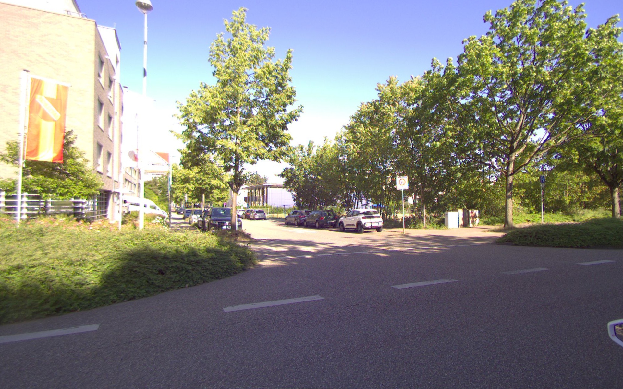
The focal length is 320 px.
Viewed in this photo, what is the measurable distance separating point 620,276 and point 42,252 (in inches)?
429

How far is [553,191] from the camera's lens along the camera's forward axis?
103ft

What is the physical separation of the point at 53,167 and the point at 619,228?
23.9 metres

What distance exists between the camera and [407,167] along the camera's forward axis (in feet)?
70.1

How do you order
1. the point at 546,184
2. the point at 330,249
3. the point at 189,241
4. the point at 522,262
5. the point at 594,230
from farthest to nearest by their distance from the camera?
the point at 546,184, the point at 594,230, the point at 330,249, the point at 522,262, the point at 189,241

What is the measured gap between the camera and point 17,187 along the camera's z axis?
11.6 metres

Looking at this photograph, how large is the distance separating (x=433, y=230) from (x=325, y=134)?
15949 mm

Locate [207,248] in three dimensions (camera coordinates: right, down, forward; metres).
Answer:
(-2.50, 1.16, 7.50)

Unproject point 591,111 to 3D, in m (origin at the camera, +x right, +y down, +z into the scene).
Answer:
(13.05, -3.88, 15.02)

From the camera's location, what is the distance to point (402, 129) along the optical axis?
21343mm

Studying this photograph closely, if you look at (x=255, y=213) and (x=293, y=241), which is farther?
(x=255, y=213)

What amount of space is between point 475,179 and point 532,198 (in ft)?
31.7

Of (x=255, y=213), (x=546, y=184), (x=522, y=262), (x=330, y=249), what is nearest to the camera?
(x=522, y=262)

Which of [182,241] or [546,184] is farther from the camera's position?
[546,184]

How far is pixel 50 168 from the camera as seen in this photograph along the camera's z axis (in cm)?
1520

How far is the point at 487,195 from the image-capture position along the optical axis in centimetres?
2133

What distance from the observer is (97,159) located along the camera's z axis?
22.2m

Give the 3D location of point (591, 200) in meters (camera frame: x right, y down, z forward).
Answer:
(24.85, 0.32, 28.59)

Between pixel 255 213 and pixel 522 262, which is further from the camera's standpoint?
pixel 255 213

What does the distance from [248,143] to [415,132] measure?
9.89m

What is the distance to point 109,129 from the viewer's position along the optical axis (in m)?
26.0

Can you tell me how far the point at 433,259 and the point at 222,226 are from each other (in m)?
11.1

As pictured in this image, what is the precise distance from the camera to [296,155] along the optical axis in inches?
1547
